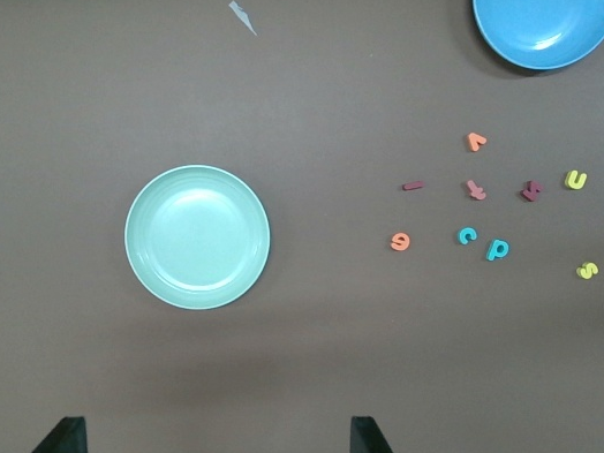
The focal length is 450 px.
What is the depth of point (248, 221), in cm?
62.3
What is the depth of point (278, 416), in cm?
67.0
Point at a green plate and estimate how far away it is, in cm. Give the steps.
Pixel: (197, 236)
Opposite edges: (125, 237), (270, 237)
Span in pixels = 270 − 125 = 145 px
Real span ≈ 19.8 cm
Depth = focal length × real span ÷ span in pixels = 450 × 19.8 ÷ 145 = 61.4 cm
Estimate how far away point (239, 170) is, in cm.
62.3
